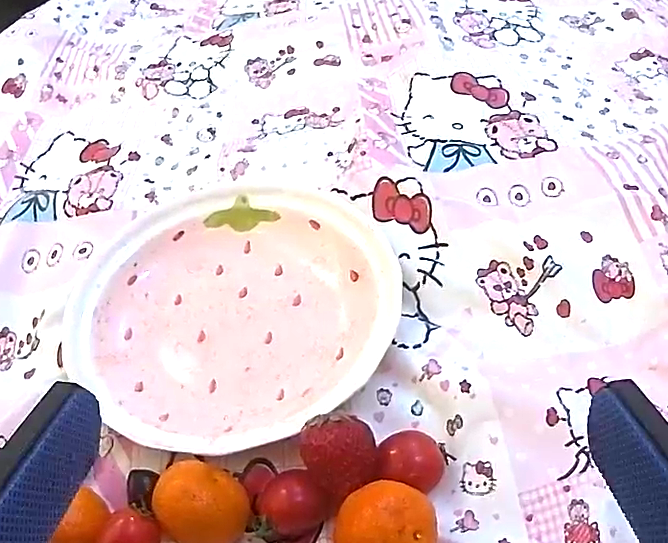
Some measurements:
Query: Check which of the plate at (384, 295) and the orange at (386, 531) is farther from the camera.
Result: The plate.
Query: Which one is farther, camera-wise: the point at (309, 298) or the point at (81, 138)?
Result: The point at (81, 138).
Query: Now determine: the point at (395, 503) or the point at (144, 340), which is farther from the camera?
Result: The point at (144, 340).
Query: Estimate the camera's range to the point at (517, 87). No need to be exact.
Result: About 45 centimetres.
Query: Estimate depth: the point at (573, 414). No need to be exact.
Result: About 25 centimetres.
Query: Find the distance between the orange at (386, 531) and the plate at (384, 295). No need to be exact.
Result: About 14 centimetres.
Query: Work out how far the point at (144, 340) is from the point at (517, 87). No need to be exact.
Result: About 34 centimetres.
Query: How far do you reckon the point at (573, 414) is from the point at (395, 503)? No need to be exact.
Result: About 9 centimetres.
